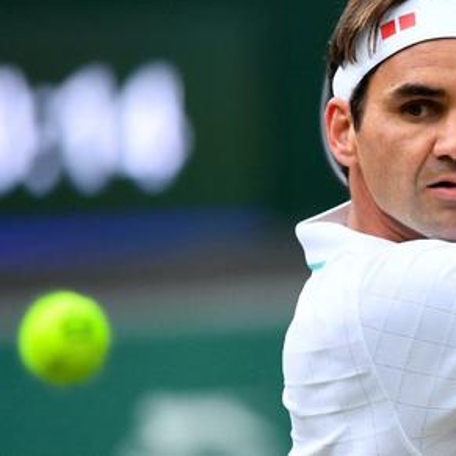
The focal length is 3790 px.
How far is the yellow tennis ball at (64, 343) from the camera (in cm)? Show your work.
Edge pixels: (16, 338), (112, 338)
Physical size ≈ 26.1 cm
Size in the image = 112 - 16 = 96 px
Distance from the camera = focal length * physical size / size in the image = 3790 * 26.1 / 96 = 1030.4 cm
